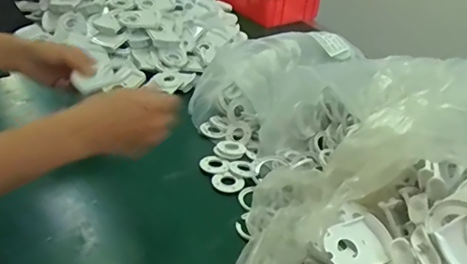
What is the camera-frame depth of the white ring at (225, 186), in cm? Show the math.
Edges: (212, 176), (241, 189)
Physical size parallel to the image plane ≈ 4.5 cm
Size in the image = √((241 − 212)² + (189 − 176)²) = 32 px
Focal length ≈ 490 px
Depth = focal length × physical size ÷ size in the image = 490 × 4.5 ÷ 32 = 68.9 cm
